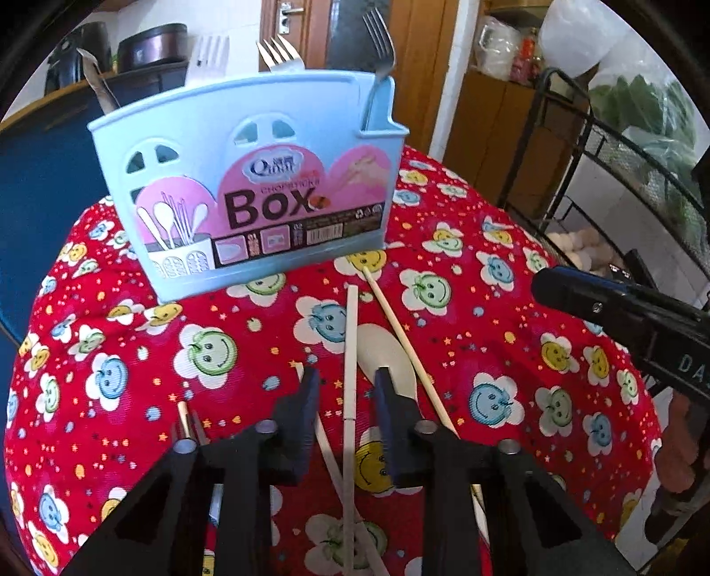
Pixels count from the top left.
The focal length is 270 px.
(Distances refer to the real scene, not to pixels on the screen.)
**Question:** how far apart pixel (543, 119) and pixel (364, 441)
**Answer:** 19.7 inches

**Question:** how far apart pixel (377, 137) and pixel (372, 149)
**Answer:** 0.3 inches

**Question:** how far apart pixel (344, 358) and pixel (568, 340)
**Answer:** 7.0 inches

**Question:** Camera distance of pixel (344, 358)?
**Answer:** 6.0 inches

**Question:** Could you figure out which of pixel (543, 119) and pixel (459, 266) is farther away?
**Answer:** Pixel (543, 119)

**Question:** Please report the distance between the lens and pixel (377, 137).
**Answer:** 5.6 inches

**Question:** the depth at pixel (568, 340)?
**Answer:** 6.5 inches

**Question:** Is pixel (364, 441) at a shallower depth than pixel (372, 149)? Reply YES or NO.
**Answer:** YES

